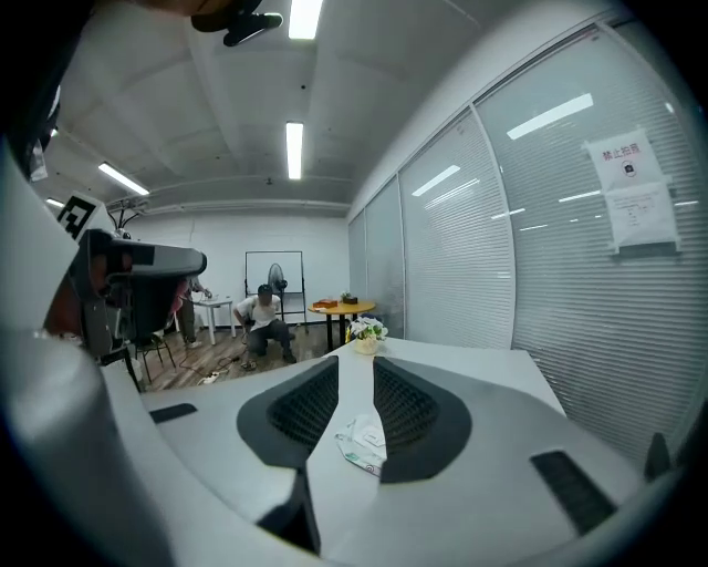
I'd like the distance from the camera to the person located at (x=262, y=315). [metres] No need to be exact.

around 2.24 metres

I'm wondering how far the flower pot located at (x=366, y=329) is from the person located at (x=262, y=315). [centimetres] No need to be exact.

around 195 centimetres

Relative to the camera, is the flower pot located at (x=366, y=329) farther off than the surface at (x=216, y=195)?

no

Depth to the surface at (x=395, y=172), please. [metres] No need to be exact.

around 1.83 metres

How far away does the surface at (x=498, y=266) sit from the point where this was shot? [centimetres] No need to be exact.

around 84 centimetres

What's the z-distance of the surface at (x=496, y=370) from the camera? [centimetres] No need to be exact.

around 55 centimetres

